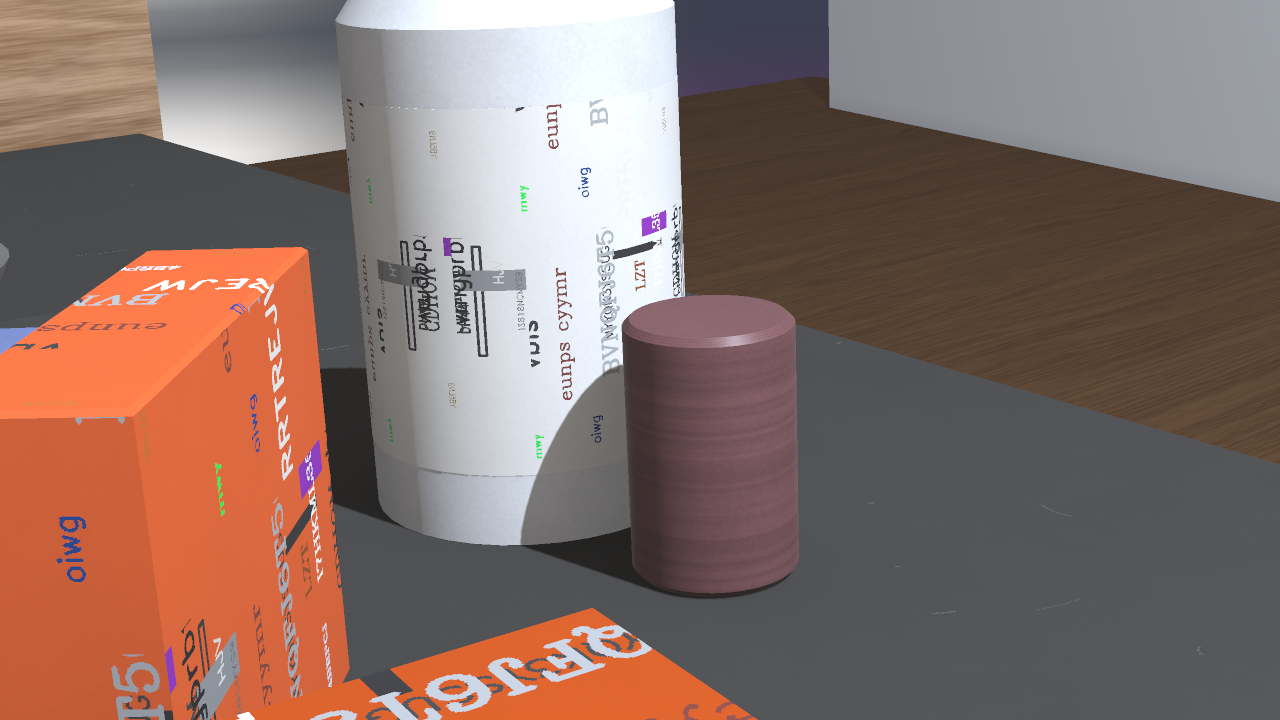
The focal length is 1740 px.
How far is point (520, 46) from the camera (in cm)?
32.2
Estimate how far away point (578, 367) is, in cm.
34.2
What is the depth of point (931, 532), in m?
0.349
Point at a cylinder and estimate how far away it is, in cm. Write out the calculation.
Pixel: (712, 443)
Endpoints: (708, 295), (712, 596)
Size in pixels = √((712 - 708)² + (596 - 295)²) = 301 px
Real size ≈ 5.7 cm
Depth = focal length · real size / size in pixels = 1740 · 5.7 / 301 = 33.0 cm
